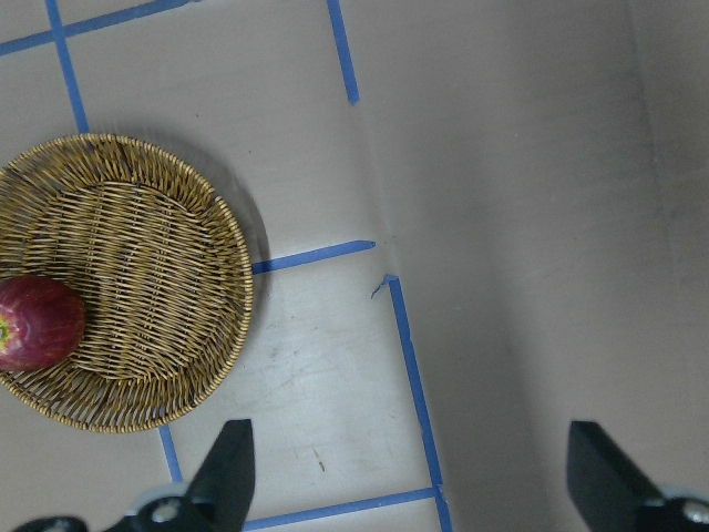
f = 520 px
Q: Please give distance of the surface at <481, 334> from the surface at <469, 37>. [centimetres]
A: 25.2 cm
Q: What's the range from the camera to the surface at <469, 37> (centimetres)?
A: 42.5 cm
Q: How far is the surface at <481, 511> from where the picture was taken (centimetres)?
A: 48.1 cm
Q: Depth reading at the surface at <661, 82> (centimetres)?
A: 42.5 cm
